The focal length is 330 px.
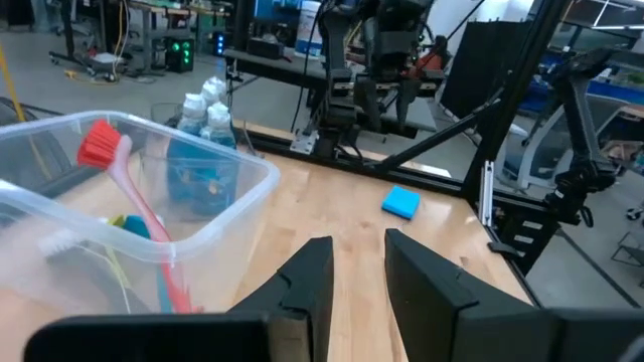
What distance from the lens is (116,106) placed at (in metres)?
3.096

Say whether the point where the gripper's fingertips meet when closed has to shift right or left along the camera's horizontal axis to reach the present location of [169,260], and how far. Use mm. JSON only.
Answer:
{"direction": "left", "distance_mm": 113}

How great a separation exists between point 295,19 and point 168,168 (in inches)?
43.56

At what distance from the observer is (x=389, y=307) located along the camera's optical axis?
1.365 ft

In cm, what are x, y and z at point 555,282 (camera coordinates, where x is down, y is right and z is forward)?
(64.5, 152.5, 212.6)

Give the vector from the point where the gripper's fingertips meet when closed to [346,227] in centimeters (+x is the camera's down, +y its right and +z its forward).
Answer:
(5.5, 2.7, 44.9)

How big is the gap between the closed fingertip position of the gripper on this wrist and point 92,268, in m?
0.257

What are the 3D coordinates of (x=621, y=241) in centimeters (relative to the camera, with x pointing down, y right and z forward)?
(50.3, 259.7, 282.1)

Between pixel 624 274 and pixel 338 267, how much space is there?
2.973 metres

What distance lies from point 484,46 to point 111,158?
4.555 m

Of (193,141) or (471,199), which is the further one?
(471,199)

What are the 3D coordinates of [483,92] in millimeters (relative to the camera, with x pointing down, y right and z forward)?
(-1122, 1928, 3930)

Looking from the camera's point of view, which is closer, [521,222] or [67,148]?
[67,148]

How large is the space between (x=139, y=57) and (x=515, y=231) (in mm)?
4887

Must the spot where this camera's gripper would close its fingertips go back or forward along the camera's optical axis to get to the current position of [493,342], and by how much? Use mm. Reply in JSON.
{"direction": "back", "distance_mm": 62}

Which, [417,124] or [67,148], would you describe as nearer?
[67,148]

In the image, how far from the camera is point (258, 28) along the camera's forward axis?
3.710 feet

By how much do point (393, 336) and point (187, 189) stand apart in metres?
0.322

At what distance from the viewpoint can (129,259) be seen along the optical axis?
0.236 m

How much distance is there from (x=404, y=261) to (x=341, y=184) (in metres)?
0.623

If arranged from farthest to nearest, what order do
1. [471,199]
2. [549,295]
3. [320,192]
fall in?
1. [549,295]
2. [471,199]
3. [320,192]

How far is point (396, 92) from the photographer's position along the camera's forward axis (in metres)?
0.569

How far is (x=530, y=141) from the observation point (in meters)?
2.275

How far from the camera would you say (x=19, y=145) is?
0.319 m

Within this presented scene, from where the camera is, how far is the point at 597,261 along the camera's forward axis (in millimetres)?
2461

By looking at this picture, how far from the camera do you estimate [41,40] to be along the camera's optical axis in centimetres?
462.0

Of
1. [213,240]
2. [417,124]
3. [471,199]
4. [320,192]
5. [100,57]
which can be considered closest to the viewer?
[213,240]
